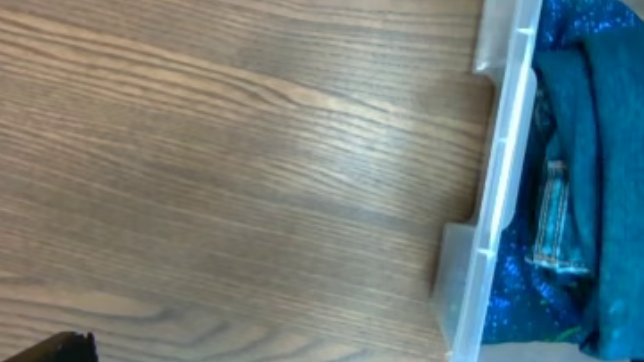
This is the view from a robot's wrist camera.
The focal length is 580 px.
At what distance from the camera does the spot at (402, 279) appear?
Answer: 39.2 centimeters
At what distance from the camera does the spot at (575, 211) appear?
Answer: 27.8 centimeters
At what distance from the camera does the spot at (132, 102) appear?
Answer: 38.3 centimeters
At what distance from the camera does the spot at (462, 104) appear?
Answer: 38.7 centimeters
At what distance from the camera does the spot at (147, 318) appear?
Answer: 39.0 centimeters
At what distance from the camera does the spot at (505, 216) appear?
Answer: 26.4 centimeters
